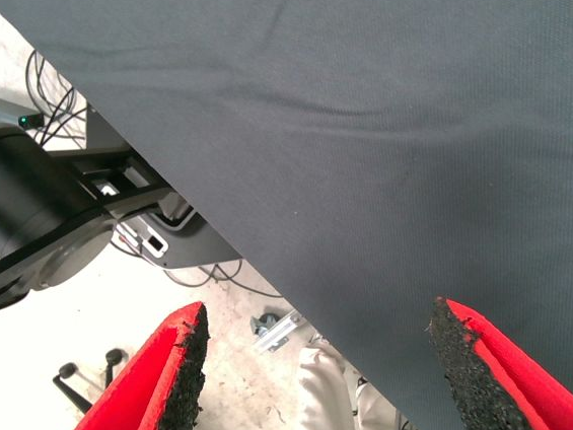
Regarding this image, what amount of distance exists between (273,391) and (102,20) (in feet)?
5.211

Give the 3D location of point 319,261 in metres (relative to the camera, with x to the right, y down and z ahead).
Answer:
(0.016, 0.021, 0.182)

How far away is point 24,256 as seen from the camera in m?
0.383

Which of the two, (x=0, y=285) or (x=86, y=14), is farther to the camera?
(x=0, y=285)

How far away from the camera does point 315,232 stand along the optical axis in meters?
0.177

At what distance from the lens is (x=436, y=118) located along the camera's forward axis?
0.145 meters

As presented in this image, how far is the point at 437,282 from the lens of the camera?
168mm

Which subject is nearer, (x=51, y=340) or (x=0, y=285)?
(x=0, y=285)

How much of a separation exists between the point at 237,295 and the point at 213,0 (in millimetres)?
1334

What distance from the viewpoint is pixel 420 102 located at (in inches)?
5.71

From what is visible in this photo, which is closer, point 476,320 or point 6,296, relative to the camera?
point 476,320

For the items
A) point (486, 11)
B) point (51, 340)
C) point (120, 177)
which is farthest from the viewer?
point (51, 340)

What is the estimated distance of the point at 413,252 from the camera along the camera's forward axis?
6.55 inches

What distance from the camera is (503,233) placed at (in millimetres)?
153

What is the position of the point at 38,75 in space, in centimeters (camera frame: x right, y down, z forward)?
(-87.2, -49.0, 135.7)

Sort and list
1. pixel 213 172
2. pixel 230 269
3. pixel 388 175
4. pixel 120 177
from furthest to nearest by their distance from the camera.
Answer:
1. pixel 230 269
2. pixel 120 177
3. pixel 213 172
4. pixel 388 175

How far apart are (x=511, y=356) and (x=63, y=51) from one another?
0.691 feet

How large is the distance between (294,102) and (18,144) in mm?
434

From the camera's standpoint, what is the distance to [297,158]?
16.7 cm

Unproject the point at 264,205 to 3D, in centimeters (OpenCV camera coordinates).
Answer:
(-1.0, -0.4, 18.0)

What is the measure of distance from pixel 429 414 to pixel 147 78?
21.1 cm

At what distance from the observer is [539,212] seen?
0.146 meters
